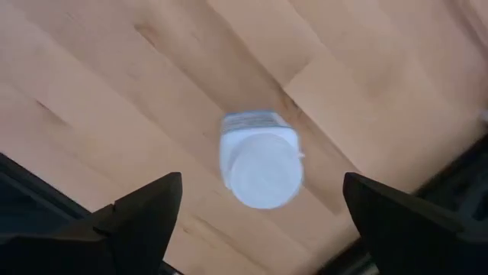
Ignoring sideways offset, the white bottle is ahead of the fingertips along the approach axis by 16 millimeters.
